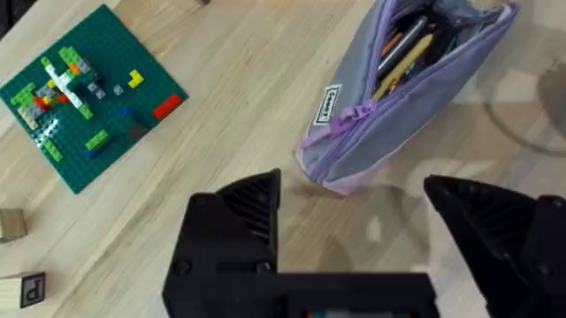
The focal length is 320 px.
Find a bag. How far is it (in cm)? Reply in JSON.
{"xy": [363, 127], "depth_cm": 24.9}
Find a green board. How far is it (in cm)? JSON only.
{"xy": [104, 44], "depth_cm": 37.3}
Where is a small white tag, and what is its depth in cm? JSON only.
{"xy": [327, 106], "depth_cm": 29.2}
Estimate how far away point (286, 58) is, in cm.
36.1
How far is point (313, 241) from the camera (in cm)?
32.4
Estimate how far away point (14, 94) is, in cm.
36.8
